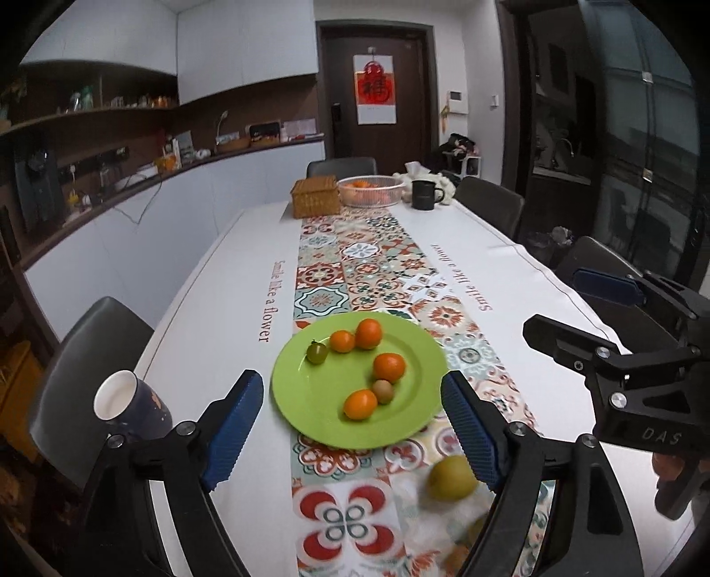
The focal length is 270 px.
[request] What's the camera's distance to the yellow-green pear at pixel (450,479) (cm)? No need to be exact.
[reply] 19
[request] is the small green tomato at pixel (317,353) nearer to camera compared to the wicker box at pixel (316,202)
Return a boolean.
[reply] True
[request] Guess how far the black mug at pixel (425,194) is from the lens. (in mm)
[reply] 857
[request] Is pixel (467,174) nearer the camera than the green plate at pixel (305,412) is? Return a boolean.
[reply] False
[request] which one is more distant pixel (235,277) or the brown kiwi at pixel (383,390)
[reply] pixel (235,277)
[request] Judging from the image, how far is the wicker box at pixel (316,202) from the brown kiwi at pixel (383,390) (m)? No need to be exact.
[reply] 0.73
